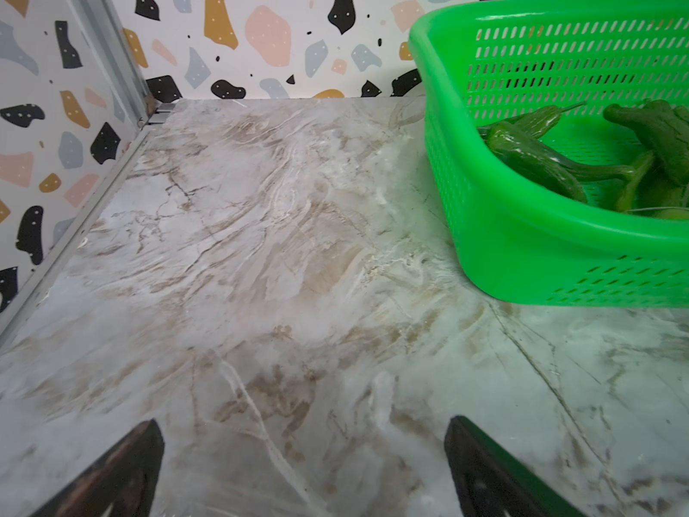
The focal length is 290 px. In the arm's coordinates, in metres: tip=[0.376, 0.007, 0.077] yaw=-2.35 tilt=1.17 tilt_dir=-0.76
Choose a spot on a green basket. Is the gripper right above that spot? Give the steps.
Green basket: at (523, 250)
Where the gripper would land: (313, 466)
Error right in the image ≈ 0.112 m
Error up in the image ≈ 0.079 m
Image right, in the arm's axes = (cos(yaw), sin(yaw)) = (cos(-2.35), sin(-2.35)) = (-0.703, -0.711)
Image up, in the arm's axes = (-sin(yaw), cos(yaw)) = (0.711, -0.703)
Move = error right × image right + error up × image up = 0.112 × (-0.703, -0.711) + 0.079 × (0.711, -0.703) = (-0.023, -0.135) m
New position = tip + move = (0.376, 0.007) + (-0.023, -0.135) = (0.353, -0.128) m
Length of the move = √((-0.023)² + (-0.135)²) = 0.137 m
Lined up (within 0.02 m)? 0.137 ≥ 0.02, so no
